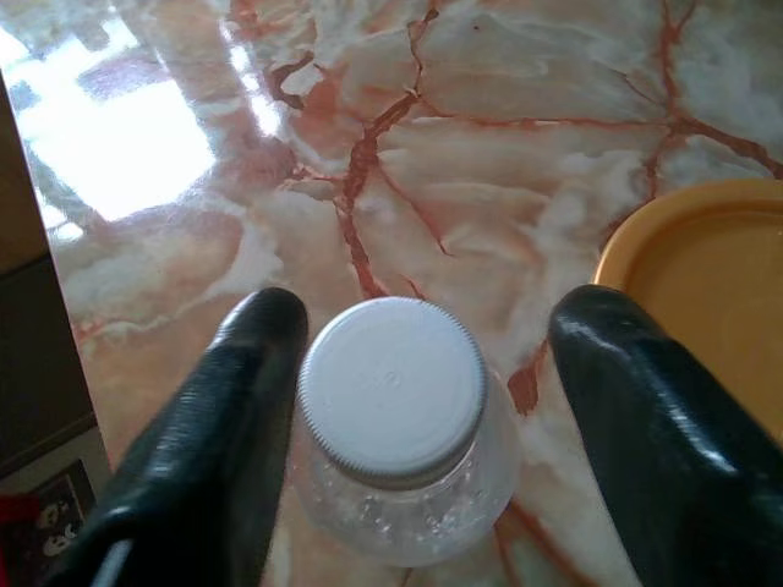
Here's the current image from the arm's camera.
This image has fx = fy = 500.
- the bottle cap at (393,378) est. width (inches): 1.2
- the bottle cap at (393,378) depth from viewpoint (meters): 0.086
